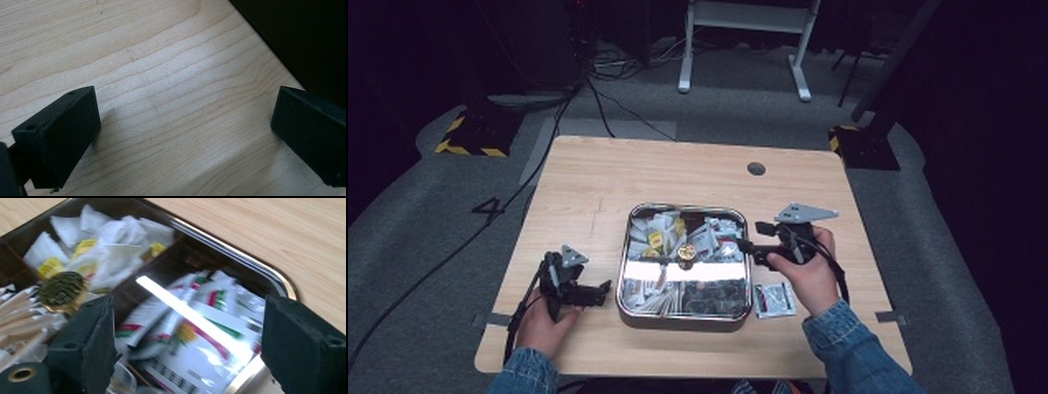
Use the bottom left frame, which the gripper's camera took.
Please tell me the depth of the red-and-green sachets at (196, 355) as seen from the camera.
7.8 in.

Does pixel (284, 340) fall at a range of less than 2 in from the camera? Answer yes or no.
No.

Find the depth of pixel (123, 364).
7.3 in.

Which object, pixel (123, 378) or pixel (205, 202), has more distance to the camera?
Pixel (205, 202).

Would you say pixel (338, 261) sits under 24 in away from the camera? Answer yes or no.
Yes.

